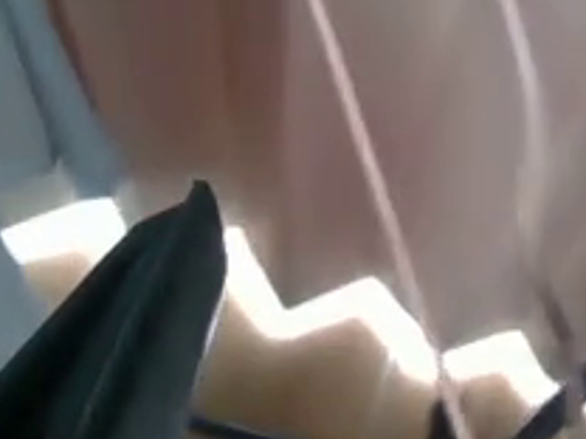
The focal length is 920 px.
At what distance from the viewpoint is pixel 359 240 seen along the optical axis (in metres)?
0.986

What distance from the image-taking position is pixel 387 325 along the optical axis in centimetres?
110.5

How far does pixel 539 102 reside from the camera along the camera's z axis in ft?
2.311

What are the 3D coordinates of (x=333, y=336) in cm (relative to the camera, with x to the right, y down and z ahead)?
(5.2, 14.0, 109.7)

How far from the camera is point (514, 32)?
64.5 cm

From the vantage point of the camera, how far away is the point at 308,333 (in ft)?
3.606

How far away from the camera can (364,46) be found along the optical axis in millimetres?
708

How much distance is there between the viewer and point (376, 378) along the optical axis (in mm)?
1076

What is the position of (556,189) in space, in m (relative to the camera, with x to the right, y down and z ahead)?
(0.239, -0.028, 0.802)

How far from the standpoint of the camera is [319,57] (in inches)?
29.19

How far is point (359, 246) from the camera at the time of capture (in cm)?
99.3

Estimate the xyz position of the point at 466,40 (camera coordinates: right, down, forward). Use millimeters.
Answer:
(129, -133, 670)
